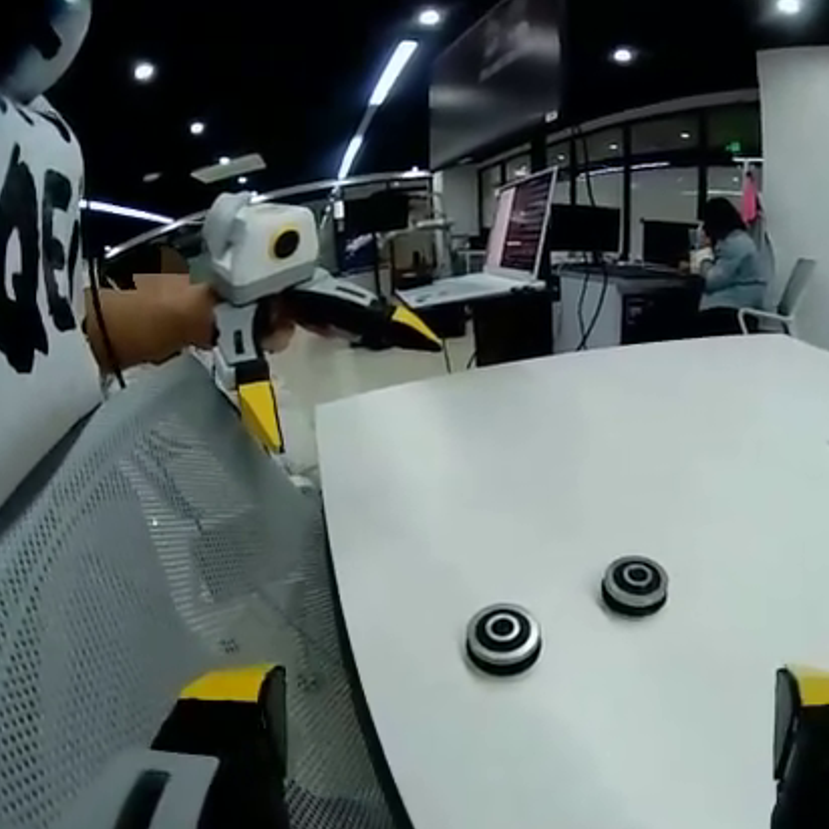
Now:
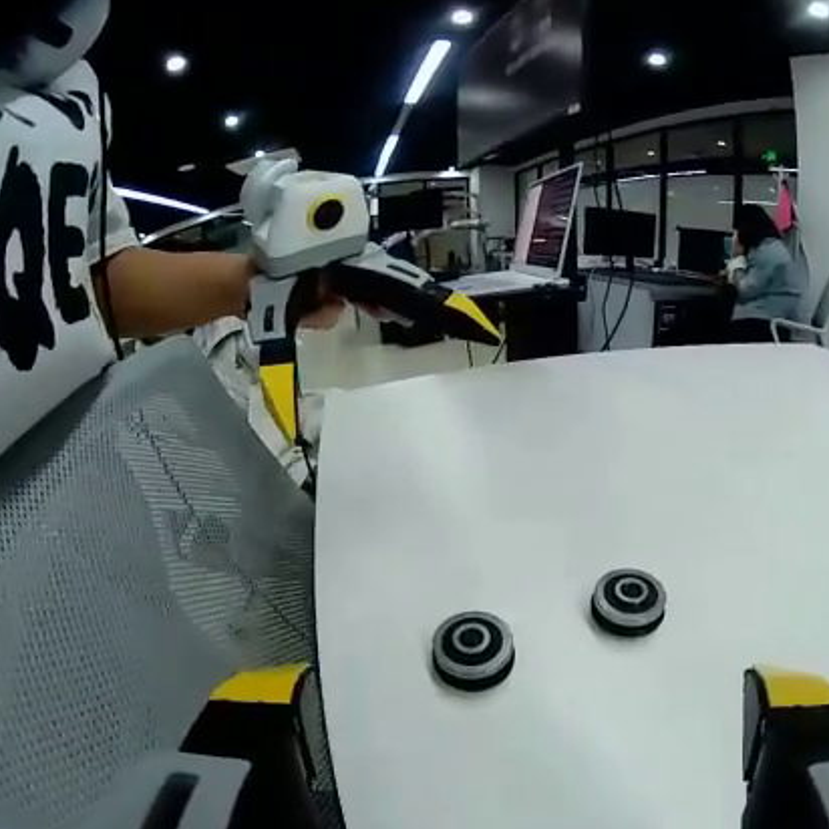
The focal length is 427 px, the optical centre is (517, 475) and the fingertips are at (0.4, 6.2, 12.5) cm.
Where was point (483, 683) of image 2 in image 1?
[515, 668]
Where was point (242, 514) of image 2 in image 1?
[252, 528]
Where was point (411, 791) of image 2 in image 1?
[463, 774]
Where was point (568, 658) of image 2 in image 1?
[585, 640]
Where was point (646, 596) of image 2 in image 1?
[651, 579]
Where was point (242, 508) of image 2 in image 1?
[251, 522]
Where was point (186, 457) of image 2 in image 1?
[192, 477]
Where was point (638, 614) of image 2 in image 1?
[645, 595]
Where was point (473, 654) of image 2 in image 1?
[505, 642]
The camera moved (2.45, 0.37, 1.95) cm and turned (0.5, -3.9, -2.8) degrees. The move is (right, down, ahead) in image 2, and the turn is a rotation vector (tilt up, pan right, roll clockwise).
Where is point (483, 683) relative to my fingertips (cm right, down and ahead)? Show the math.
Same point in image 1: (515, 668)
Lens distortion: large, but it mostly cancels out here
With the camera's turn undone = (515, 668) rotated by (-0.5, 3.9, 2.8) degrees = (535, 673)
Parallax in x = 535 - 483 = 52 px
Pixels from centre = 535 - 517 = 18 px
Depth = (focal length · move right - pixels from centre · move ahead) / parallax = (427 · 2.45 - 18 · 1.95) / 52 = (1046.15 - 35.1) / 52 = 1011.05 / 52 = 19.4 cm
Right of the camera ≈ -1.7 cm
Down from the camera ≈ 10.4 cm
From the fingertips = (right, down, depth) - fingertips = (-1.7, 10.4, 19.4) - (0.4, 6.2, 12.5) = (-2.1, 4.2, 6.9) cm
Would closing now pinch that exact spot? no
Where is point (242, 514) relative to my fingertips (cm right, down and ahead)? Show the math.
Same point in image 1: (252, 528)
Lens distortion: too large to triangulate
Estimated depth ≈ 25.6 cm
Right of the camera ≈ -19.5 cm
Down from the camera ≈ 2.8 cm
From the fingertips = (right, down, depth) - fingertips = (-19.5, 2.8, 25.6) - (0.4, 6.2, 12.5) = (-19.9, -3.4, 13.1) cm
Would closing now pinch that exact spot? no
